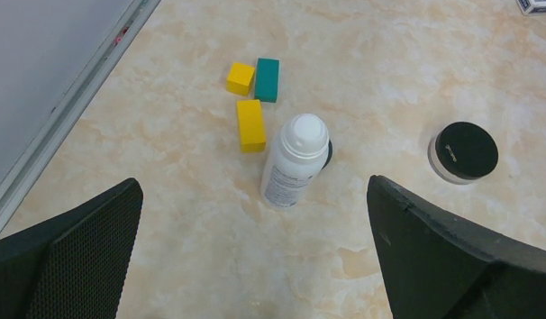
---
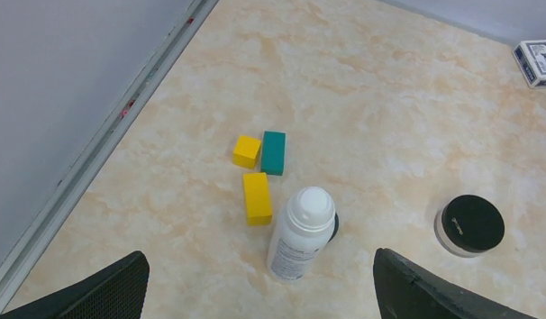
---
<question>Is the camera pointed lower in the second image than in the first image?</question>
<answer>no</answer>
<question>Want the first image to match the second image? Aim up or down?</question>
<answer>up</answer>
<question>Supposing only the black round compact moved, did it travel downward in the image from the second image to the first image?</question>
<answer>no</answer>
